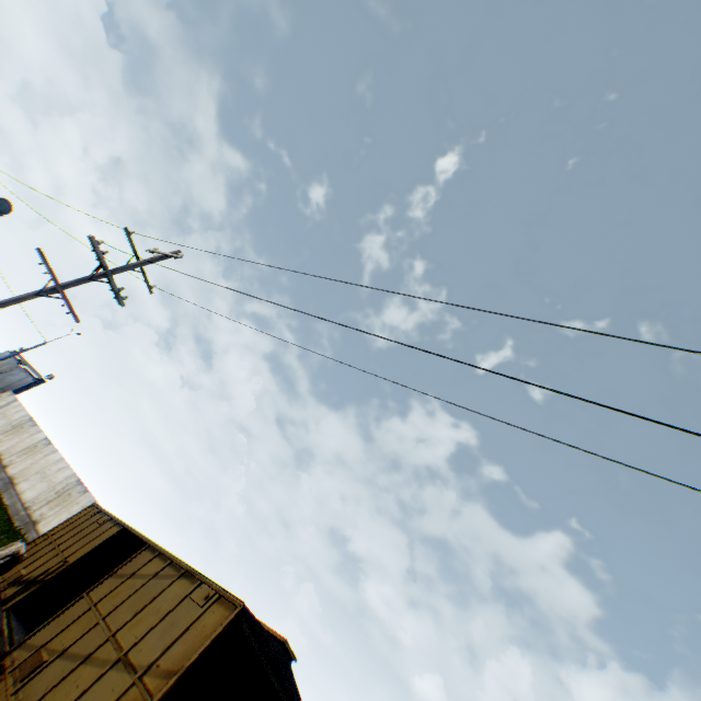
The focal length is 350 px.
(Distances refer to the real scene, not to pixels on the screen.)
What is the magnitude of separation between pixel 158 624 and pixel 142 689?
1.36 meters

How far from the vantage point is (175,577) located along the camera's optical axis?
25.7 feet

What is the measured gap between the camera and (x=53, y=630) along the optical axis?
25.7 ft

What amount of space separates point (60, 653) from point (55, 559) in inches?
230

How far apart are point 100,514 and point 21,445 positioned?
20008 millimetres

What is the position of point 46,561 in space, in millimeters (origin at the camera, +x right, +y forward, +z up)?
(-9817, 11320, -6810)

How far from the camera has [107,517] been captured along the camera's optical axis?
12914mm

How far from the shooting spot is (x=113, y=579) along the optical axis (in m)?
8.84

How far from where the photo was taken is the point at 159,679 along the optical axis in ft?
18.2

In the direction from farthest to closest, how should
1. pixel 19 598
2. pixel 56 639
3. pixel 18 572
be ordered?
1. pixel 18 572
2. pixel 19 598
3. pixel 56 639

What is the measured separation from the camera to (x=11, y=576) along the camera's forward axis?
441 inches

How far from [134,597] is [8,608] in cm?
490

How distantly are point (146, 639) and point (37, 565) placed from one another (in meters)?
8.20

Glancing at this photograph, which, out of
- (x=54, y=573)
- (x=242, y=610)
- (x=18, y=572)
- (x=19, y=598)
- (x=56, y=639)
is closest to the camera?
(x=242, y=610)

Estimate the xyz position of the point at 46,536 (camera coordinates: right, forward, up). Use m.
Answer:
(-11.85, 13.66, -7.24)

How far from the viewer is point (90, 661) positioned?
6508 mm

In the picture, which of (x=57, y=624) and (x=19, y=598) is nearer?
(x=57, y=624)

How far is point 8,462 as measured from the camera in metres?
25.2

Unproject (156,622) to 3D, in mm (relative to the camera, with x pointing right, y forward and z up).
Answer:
(-3731, 6727, -5224)

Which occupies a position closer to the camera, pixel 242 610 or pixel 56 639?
pixel 242 610

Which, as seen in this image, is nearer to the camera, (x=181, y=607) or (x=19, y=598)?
(x=181, y=607)

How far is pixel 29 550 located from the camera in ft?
42.3

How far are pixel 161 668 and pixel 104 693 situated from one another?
98cm
